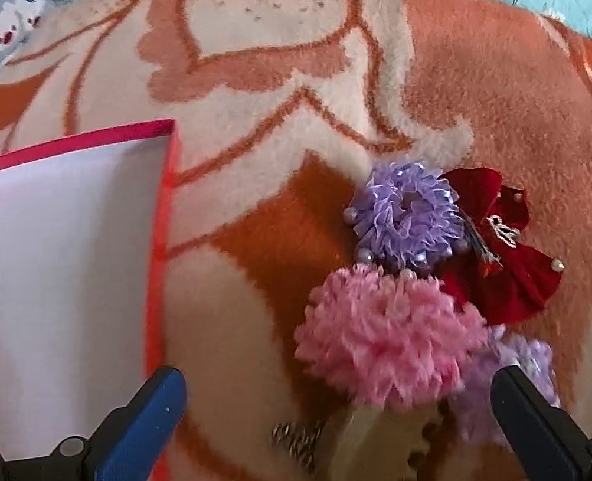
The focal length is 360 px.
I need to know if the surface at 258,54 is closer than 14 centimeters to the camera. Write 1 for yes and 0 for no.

0

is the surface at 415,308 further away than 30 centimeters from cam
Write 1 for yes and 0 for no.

0

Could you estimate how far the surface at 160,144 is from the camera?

It's roughly 26 centimeters from the lens.

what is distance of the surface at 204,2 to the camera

About 35 centimeters.

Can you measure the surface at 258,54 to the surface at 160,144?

Just about 14 centimeters.

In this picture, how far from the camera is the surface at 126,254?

It's about 21 centimeters away.

